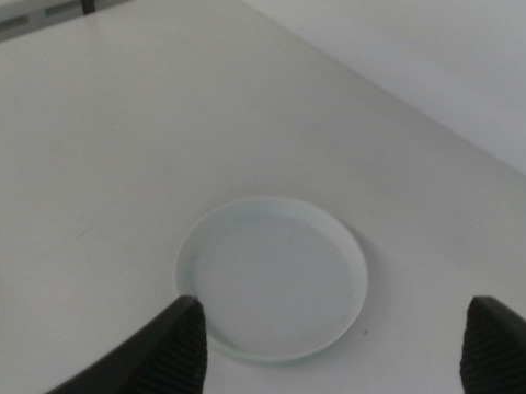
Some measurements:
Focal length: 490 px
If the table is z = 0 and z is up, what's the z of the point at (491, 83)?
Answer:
It's 9.7cm up.
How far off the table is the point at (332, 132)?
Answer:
It's 0.0cm up.
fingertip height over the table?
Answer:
I'd estimate 33.2cm.
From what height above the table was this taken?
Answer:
It's 44.0cm up.
